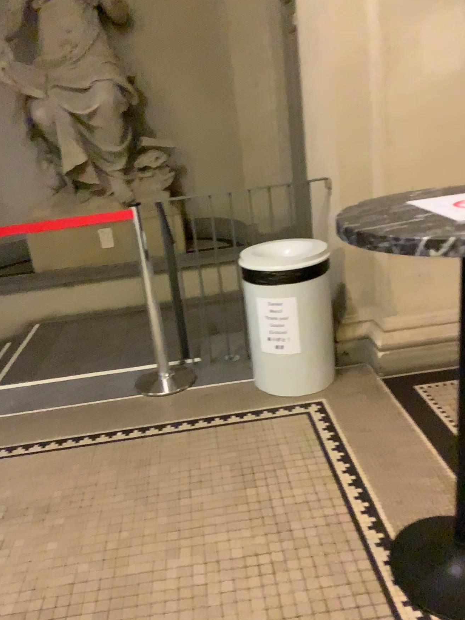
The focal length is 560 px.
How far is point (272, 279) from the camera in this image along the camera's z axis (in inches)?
106

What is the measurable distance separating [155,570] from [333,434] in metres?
1.00

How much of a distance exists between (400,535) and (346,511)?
21 cm

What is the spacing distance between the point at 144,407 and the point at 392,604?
5.44ft

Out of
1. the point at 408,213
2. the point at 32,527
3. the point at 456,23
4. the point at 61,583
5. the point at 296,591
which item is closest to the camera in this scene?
the point at 408,213

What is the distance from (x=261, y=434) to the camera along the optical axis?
102 inches

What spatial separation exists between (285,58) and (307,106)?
84.9 inches

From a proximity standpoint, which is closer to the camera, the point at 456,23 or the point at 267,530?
the point at 267,530

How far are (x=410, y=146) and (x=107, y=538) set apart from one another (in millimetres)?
2175

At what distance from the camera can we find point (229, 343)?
11.6 feet

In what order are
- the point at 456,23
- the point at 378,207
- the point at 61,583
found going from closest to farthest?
the point at 378,207, the point at 61,583, the point at 456,23

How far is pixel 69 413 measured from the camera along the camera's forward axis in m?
2.98

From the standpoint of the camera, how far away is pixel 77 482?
2.38 metres

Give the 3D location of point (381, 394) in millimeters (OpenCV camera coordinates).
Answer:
(739, 418, 2783)

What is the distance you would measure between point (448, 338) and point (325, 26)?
1.66 m

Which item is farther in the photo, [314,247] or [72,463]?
[314,247]

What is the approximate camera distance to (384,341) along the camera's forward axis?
296 cm

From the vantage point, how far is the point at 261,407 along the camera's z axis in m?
2.80

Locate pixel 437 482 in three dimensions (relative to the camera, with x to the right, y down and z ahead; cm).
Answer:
(76, 64, 209)

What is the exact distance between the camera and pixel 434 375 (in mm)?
2890

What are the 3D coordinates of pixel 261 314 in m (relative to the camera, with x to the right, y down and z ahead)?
(0.14, 0.02, 2.76)

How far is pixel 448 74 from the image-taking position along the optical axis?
2.57 meters
